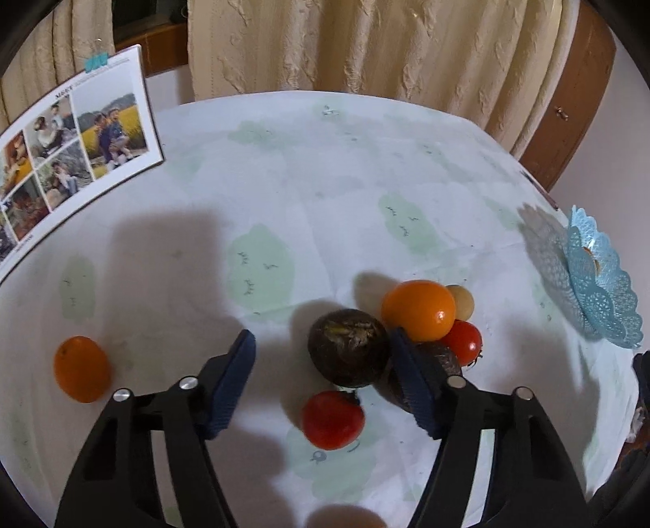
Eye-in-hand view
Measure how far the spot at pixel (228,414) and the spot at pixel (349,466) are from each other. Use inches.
3 in.

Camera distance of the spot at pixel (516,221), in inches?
9 in.

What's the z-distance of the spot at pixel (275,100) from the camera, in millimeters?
275 mm.

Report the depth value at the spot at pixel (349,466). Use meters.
0.09 m.

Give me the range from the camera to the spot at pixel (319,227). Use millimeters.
178 mm.

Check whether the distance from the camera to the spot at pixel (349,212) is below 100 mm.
No.

